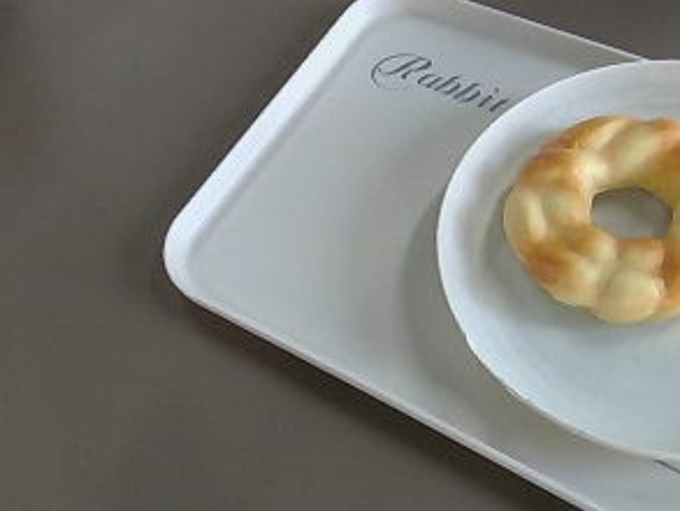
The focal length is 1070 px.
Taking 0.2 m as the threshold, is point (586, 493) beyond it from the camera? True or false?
True.
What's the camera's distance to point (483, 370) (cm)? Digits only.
47.5
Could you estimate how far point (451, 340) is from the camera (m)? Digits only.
0.485
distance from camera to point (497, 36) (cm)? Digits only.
57.7
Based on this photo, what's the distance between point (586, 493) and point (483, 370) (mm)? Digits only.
68
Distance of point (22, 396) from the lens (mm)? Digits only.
495
